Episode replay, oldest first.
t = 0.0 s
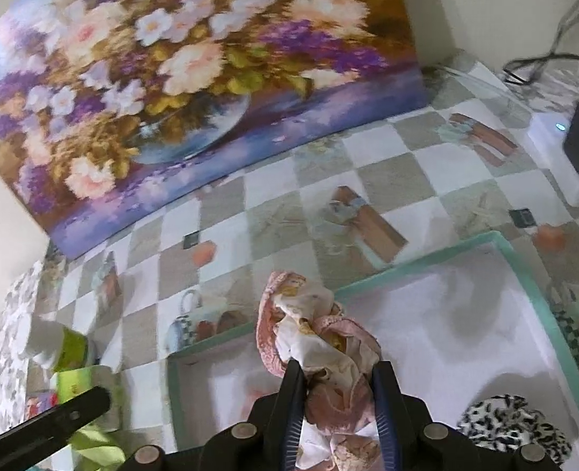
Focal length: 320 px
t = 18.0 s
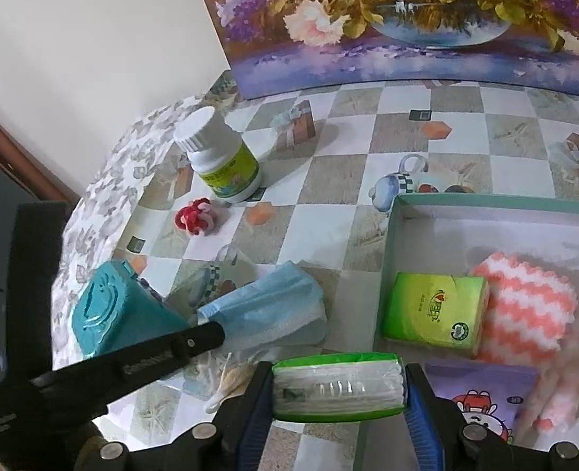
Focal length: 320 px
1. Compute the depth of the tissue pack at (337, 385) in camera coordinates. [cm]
approximately 10.2 cm
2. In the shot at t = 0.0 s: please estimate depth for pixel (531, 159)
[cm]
approximately 26.5 cm
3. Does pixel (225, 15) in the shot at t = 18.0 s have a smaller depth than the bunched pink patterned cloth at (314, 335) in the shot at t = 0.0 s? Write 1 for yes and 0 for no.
0
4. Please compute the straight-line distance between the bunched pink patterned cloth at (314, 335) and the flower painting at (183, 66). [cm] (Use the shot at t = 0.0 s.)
approximately 33.6 cm
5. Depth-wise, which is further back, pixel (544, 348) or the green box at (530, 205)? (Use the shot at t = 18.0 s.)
the green box at (530, 205)
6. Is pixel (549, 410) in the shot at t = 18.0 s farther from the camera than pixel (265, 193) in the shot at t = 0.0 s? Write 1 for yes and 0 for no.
0
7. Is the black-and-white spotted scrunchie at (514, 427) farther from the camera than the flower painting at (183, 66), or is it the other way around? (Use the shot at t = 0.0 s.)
the flower painting
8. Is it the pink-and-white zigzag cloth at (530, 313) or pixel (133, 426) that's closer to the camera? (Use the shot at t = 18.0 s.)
the pink-and-white zigzag cloth at (530, 313)
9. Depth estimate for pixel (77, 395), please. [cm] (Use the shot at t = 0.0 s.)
approximately 17.5 cm
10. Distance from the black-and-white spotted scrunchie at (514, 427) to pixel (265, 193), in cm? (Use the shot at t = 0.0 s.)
approximately 31.9 cm
